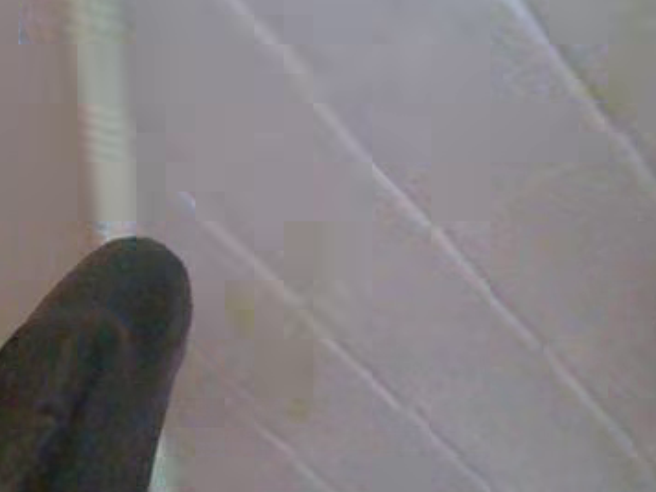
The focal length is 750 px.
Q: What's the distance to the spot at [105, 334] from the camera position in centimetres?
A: 7.6cm
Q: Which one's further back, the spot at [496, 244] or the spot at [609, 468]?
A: the spot at [609, 468]
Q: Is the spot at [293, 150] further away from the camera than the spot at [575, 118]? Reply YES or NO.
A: YES
